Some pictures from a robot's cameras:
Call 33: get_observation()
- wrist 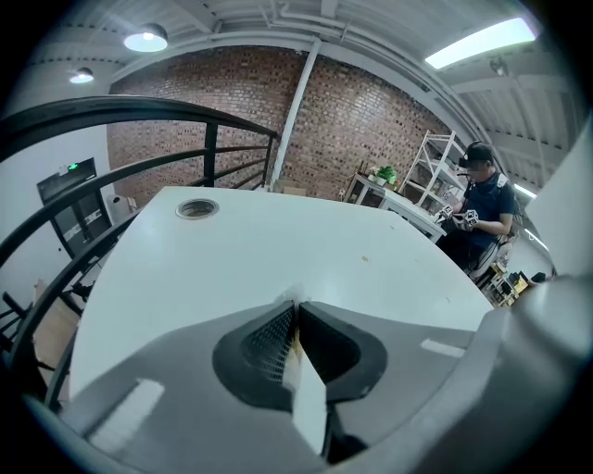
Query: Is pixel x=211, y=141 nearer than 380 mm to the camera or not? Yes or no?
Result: No.
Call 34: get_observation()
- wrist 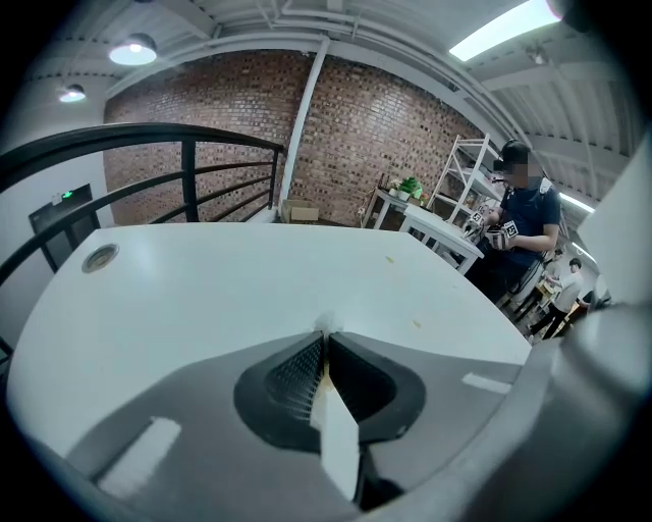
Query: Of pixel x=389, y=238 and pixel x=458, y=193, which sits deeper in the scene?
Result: Pixel x=458, y=193 lies farther out.
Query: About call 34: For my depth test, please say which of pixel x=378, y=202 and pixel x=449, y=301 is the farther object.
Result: Farther: pixel x=378, y=202
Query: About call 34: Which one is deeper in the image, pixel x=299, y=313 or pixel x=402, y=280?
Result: Pixel x=402, y=280 is deeper.
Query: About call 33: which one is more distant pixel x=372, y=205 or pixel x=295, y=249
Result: pixel x=372, y=205
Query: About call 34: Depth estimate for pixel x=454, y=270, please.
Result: 348 mm or so.
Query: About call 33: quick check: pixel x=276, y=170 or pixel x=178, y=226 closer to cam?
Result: Looks like pixel x=178, y=226.
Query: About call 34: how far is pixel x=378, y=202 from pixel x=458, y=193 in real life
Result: I'd say 1461 mm.
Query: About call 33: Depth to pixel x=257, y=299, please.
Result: Looks like 114 mm.
